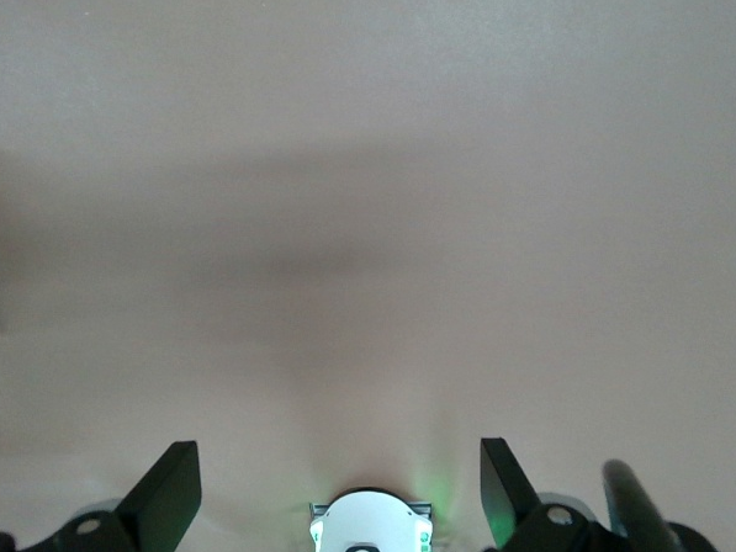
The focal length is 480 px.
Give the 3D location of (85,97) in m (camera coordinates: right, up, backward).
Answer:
(-0.316, 0.199, -0.530)

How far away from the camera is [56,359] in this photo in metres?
0.67

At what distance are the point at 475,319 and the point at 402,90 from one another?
28.7 cm

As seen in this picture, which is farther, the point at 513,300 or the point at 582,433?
the point at 582,433

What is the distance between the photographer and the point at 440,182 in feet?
1.77

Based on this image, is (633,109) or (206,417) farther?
(206,417)

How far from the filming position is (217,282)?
60.6 cm

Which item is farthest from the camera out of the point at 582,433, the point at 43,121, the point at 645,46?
the point at 582,433

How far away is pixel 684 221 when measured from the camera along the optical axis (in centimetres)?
53.6

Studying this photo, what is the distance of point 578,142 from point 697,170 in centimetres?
13.5

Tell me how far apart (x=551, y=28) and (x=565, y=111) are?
3.27 inches

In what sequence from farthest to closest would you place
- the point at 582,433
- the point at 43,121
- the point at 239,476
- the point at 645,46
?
1. the point at 239,476
2. the point at 582,433
3. the point at 43,121
4. the point at 645,46

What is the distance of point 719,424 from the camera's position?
2.082ft

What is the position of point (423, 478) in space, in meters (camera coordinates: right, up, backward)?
(0.082, -0.301, -0.706)

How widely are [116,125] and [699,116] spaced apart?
63.7 cm

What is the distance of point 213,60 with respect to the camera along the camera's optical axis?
507 millimetres

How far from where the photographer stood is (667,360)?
0.60 m

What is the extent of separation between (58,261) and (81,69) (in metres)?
0.24

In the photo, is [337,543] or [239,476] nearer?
[337,543]

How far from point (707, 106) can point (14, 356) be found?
36.21 inches

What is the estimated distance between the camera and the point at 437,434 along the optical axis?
672 millimetres

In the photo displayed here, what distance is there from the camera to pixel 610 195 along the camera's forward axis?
1.743 feet

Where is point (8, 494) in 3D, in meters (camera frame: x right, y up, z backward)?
(-0.586, -0.357, -0.778)
